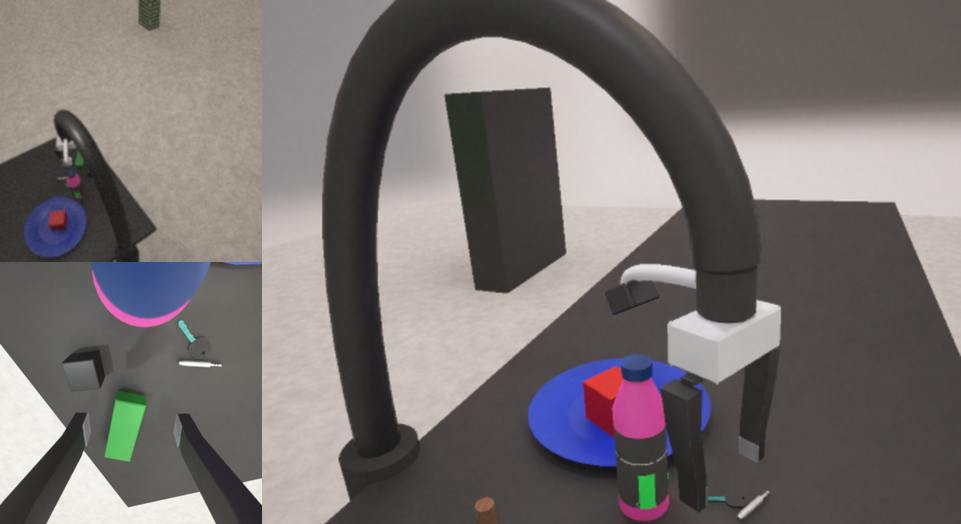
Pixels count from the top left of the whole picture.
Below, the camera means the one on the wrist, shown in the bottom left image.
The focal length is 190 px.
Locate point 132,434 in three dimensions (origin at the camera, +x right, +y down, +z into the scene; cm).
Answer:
(0.2, 5.7, 25.7)

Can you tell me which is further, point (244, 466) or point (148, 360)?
point (244, 466)

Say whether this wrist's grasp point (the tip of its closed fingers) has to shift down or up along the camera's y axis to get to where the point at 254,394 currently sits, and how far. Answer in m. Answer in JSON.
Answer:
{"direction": "up", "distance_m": 0.023}

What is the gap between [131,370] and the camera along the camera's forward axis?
9.43 inches

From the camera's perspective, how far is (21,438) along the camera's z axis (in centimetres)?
138.2

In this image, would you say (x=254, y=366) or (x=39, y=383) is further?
(x=39, y=383)

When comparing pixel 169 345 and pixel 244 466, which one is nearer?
pixel 169 345

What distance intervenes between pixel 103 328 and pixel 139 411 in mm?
108

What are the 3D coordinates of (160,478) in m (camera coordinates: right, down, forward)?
(0.052, 0.154, 0.339)

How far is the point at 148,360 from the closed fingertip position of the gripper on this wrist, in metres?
0.101

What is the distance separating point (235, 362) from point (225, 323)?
50 millimetres

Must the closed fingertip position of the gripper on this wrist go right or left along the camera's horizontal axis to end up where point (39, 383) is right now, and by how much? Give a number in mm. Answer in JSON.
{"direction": "left", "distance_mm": 125}

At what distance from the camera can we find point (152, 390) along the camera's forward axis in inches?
9.92

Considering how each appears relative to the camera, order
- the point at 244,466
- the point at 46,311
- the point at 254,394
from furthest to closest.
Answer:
the point at 244,466
the point at 254,394
the point at 46,311

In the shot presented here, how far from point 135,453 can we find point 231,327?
0.739ft

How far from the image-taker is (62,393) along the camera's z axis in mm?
261

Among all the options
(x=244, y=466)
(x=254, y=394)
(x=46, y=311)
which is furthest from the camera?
(x=244, y=466)

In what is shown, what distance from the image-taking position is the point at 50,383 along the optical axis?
25.5 cm

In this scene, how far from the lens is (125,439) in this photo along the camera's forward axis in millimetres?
262

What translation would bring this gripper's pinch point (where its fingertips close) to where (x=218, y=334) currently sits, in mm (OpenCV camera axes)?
(97, -91, 56)

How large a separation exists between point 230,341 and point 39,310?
8.58 inches

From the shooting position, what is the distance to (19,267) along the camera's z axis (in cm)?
19.1

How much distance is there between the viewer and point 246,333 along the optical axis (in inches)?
8.32

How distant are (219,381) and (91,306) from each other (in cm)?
17.9

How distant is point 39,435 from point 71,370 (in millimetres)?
1343

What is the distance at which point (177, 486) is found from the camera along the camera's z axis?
34.6cm

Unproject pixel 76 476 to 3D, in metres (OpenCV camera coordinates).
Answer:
(-0.455, 0.687, 1.563)
